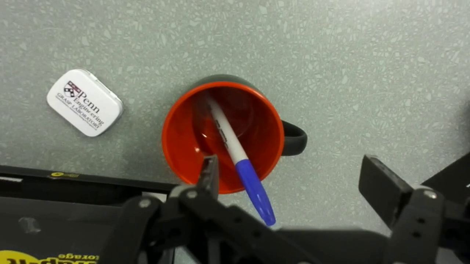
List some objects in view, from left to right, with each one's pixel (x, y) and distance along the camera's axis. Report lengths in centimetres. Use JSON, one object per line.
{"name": "orange and black mug", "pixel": [190, 134], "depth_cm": 26.2}
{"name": "blue marker", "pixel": [257, 194], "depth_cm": 19.5}

